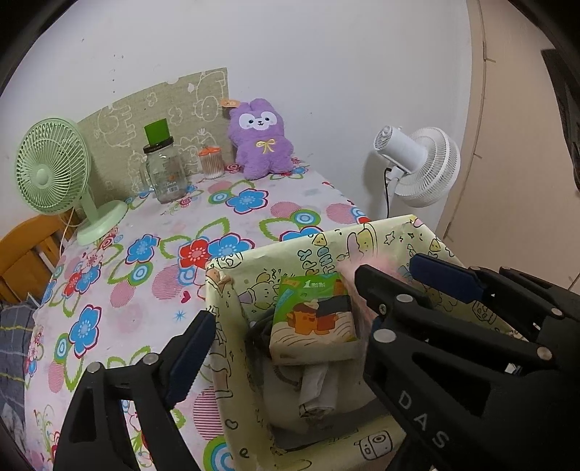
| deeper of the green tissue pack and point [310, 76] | point [310, 76] |
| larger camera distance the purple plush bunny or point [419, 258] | the purple plush bunny |
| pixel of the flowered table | [145, 283] |
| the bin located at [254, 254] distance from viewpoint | 16.3 cm |
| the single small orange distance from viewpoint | not found |
